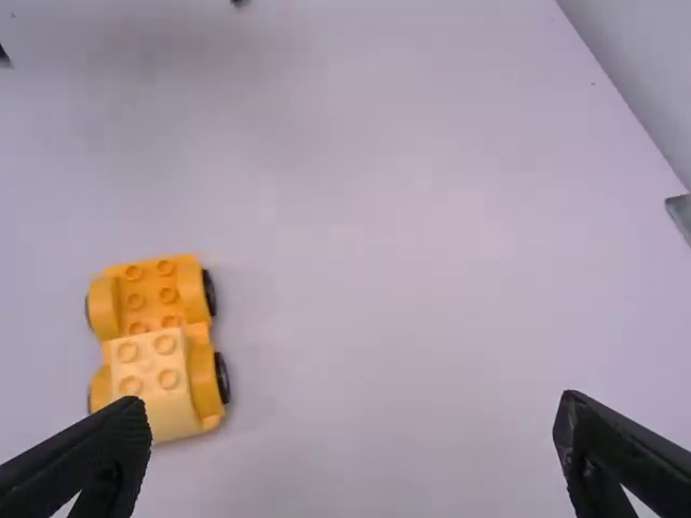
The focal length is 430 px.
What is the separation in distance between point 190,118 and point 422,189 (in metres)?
0.17

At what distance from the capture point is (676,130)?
361 mm

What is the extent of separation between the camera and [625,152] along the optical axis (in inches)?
13.64

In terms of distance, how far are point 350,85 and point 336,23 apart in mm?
74

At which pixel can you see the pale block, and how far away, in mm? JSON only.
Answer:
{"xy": [154, 378], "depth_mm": 187}

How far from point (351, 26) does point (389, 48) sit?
1.53 inches

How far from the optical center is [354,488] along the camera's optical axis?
215mm

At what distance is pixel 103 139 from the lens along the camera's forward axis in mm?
281

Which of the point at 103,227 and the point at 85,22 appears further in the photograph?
the point at 85,22

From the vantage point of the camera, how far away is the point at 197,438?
0.704 ft

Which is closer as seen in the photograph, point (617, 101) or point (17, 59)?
point (17, 59)

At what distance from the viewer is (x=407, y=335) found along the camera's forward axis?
0.831 ft

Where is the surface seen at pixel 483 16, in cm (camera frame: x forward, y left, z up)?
(39.4, -12.8, 23.3)

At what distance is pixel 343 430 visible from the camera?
0.23m

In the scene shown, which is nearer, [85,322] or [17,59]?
[85,322]

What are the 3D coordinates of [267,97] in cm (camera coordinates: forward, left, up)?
(31.5, 5.9, 12.4)

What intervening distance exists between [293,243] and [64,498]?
206 mm

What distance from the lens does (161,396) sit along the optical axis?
0.609 feet
